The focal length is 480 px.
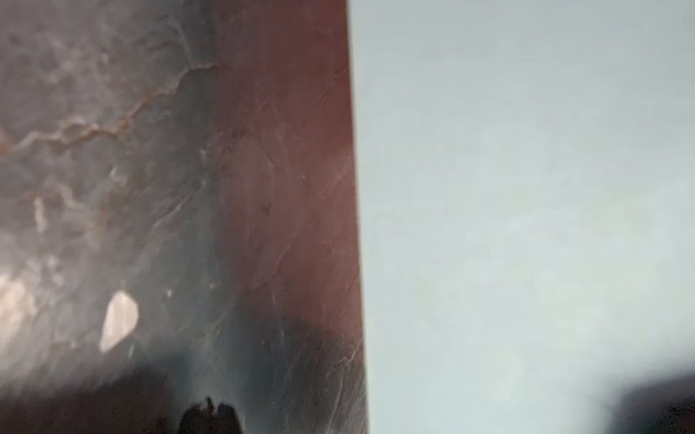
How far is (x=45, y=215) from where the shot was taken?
0.06 m

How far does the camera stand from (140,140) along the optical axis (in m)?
0.07

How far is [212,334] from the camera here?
10.3 centimetres

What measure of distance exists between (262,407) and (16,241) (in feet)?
0.32

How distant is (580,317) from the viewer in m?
0.09

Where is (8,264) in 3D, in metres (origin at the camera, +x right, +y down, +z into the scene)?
(-0.041, 0.006, 0.051)

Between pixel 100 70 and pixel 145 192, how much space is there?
21 mm

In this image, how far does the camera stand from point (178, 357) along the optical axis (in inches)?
3.64

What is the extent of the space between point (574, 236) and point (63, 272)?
72 mm

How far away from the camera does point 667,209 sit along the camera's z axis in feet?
0.25

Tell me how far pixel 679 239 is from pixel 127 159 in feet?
0.25

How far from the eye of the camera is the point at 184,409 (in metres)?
0.10

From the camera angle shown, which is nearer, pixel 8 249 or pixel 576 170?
pixel 8 249

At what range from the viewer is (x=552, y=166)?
0.07 m

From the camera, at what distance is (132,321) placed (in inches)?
3.02

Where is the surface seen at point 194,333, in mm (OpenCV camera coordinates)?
(-31, 22, 97)

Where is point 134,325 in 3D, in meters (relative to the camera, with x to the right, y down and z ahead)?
(-0.036, 0.018, 0.077)

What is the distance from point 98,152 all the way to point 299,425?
13.1 centimetres

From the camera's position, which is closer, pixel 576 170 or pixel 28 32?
pixel 28 32

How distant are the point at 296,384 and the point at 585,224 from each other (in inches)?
4.22
